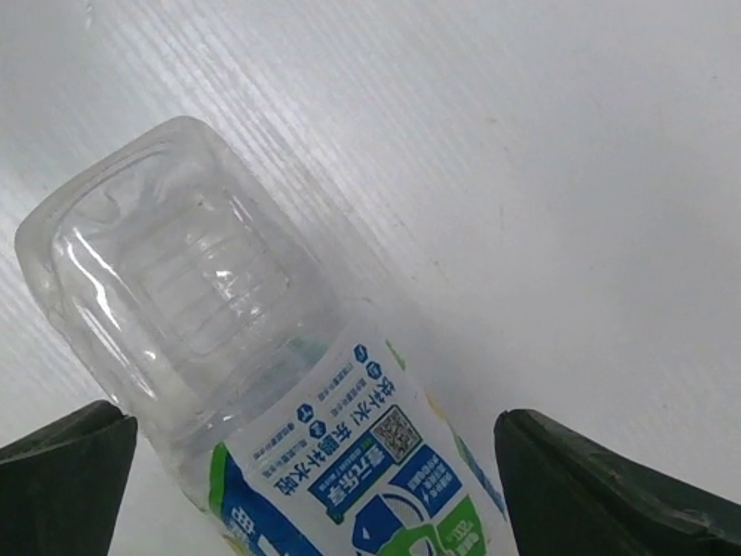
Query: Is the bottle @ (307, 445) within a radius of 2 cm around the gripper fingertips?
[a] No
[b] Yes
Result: b
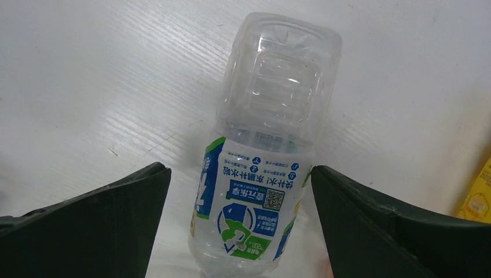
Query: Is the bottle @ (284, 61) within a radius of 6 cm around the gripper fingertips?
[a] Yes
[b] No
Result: b
